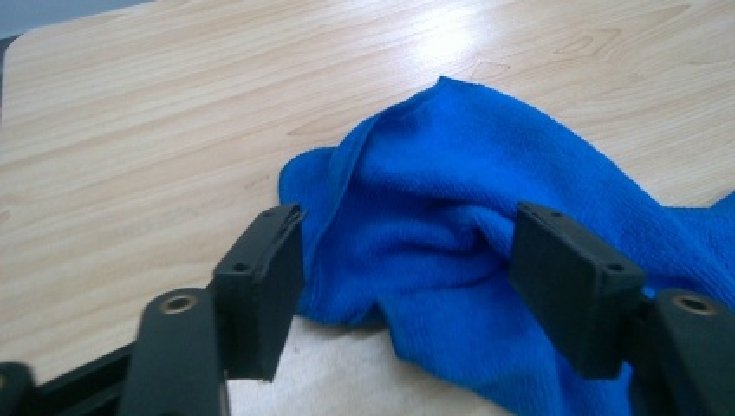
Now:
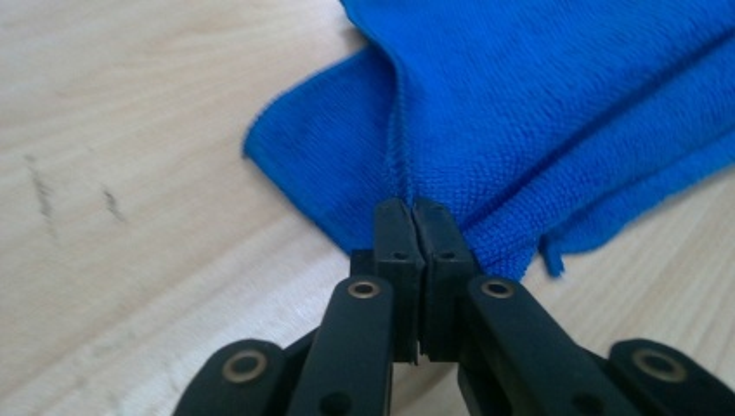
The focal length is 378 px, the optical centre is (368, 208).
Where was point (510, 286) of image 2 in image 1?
on the gripper
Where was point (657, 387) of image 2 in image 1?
on the gripper
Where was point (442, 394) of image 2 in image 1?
out of view
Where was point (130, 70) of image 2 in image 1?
hidden
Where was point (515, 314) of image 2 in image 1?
on the gripper
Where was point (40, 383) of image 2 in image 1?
out of view
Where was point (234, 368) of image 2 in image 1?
on the gripper
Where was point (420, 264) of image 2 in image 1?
on the gripper
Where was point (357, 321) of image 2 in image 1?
on the gripper
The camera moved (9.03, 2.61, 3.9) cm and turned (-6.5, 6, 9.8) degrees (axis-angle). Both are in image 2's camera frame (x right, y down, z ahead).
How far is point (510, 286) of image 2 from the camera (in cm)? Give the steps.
Match in image 1: it moves with the camera, so can't triangulate
Estimated depth ≈ 7.3 cm
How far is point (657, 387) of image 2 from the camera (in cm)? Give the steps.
Match in image 1: it moves with the camera, so can't triangulate
Estimated depth ≈ 5.2 cm
